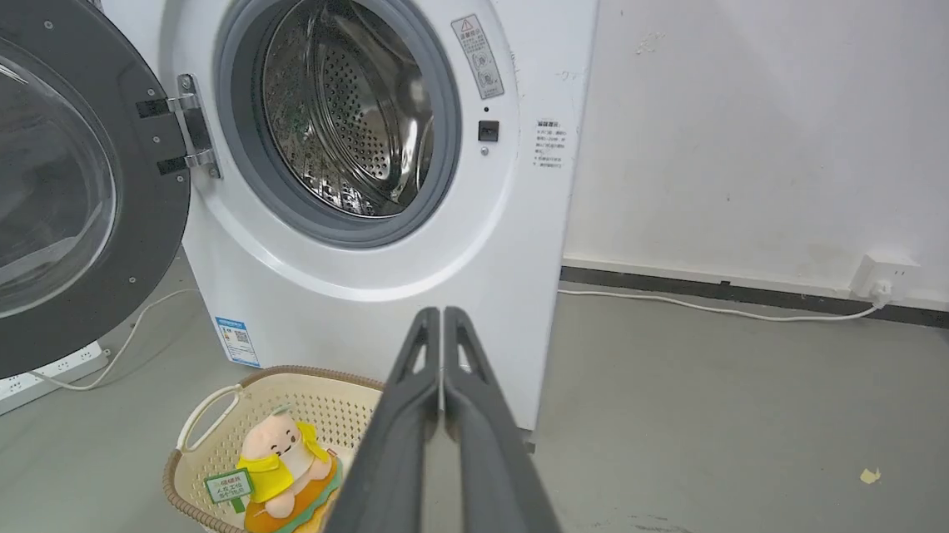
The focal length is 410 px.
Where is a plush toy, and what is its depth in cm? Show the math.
Position in the image: (295, 471)
Opposite edges: (242, 445), (317, 510)
Span in the image = sqrt((317 - 242)^2 + (510 - 445)^2) = 99 px
True span ≈ 13.1 cm
Depth = focal length * true span / span in the image = 410 * 13.1 / 99 = 54.3 cm
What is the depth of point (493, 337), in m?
0.575
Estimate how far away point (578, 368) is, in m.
0.819
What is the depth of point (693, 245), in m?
0.943
